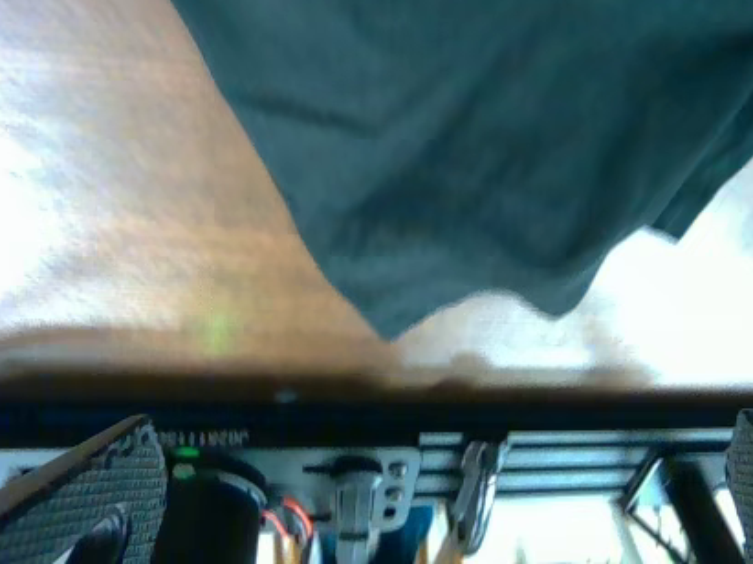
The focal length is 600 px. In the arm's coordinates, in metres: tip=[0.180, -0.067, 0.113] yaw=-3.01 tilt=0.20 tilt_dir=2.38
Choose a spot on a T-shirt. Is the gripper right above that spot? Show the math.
T-shirt: at (512, 72)
Where the gripper would land: (402, 119)
Offset right in the image ≈ 0.036 m
Offset up in the image ≈ 0.015 m
Image right, in the arm's axes = (cos(yaw), sin(yaw)) = (cos(-3.01), sin(-3.01)) = (-0.991, -0.131)
Image up, in the arm's axes = (-sin(yaw), cos(yaw)) = (0.131, -0.991)
Move = offset right × image right + offset up × image up = 0.036 × (-0.991, -0.131) + 0.015 × (0.131, -0.991) = (-0.034, -0.020) m
Target = tip + move = (0.180, -0.067) + (-0.034, -0.020) = (0.146, -0.087) m
Length of the move = √((-0.034)² + (-0.020)²) = 0.039 m
Lined up (within 0.02 m)? 0.039 ≥ 0.02, so no
